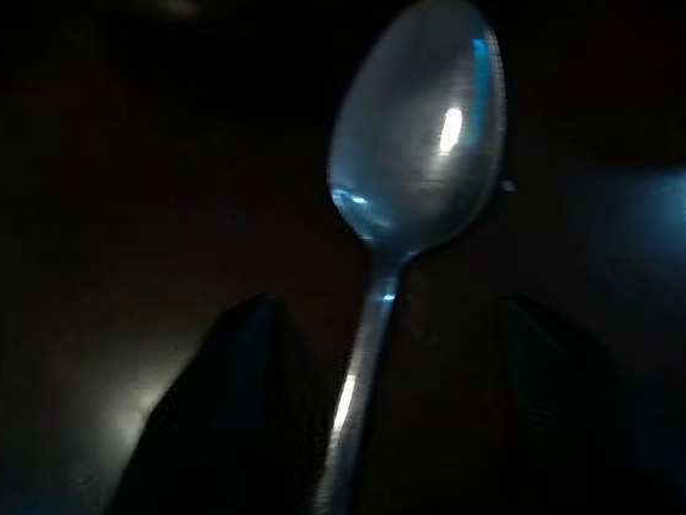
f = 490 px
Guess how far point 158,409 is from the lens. 71 millimetres, roughly.
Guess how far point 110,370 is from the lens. 101 millimetres, roughly.
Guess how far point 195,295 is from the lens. 103 millimetres, roughly.
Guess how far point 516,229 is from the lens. 99 millimetres, roughly.
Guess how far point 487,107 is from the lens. 97 millimetres, roughly.
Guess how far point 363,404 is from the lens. 90 millimetres, roughly.
